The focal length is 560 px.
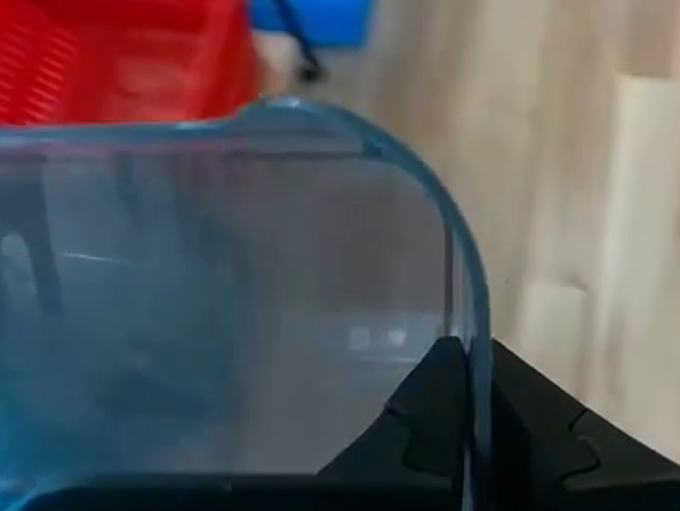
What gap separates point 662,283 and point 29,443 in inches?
12.38

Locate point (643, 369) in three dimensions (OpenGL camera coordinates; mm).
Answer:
(176, -67, -299)

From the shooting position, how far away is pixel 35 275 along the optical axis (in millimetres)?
185

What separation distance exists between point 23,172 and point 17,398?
0.231ft

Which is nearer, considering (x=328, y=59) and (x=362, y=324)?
(x=362, y=324)

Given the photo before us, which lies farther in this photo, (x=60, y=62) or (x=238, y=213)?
(x=60, y=62)

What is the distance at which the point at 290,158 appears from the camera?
0.504 ft

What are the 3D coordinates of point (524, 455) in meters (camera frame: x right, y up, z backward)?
(0.023, -0.025, -0.065)

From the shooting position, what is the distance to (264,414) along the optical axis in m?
0.162

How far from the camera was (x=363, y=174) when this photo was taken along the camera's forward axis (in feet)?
0.481

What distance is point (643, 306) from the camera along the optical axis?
30.7 cm

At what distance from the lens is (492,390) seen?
0.264 feet

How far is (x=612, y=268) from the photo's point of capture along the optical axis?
31.7cm

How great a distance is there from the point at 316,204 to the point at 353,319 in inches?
1.28

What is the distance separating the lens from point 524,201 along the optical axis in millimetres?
344

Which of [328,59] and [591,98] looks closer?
[591,98]

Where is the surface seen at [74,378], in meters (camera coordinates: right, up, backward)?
(-0.080, -0.038, -0.182)

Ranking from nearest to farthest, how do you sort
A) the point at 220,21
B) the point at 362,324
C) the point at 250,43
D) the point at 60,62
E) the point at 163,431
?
the point at 362,324
the point at 163,431
the point at 220,21
the point at 250,43
the point at 60,62

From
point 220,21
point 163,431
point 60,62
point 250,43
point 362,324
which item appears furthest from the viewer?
point 60,62

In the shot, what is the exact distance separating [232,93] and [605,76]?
0.238 meters

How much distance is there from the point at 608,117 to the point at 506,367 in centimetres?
31.5

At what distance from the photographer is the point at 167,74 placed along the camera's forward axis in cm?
37.4
